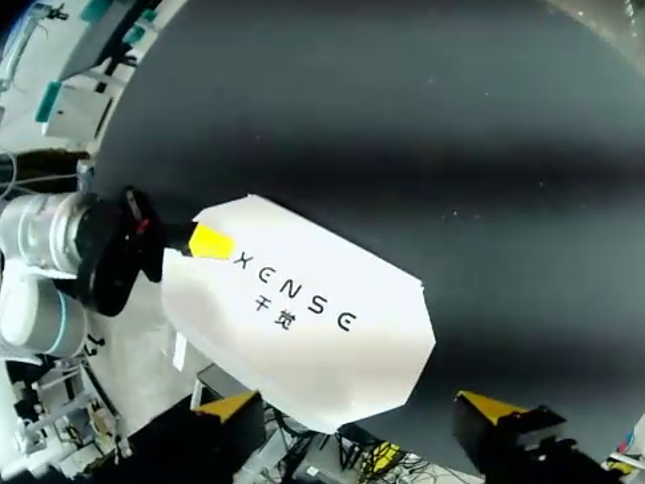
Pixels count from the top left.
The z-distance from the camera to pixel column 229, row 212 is 29.1 centimeters.
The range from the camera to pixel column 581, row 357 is 19.9 centimeters.
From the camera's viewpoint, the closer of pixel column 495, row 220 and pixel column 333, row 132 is pixel column 495, row 220.
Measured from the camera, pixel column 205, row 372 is 99.2 centimeters away.
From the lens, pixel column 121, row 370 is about 176.2 centimeters away.
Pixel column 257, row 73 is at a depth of 33.7 centimeters.
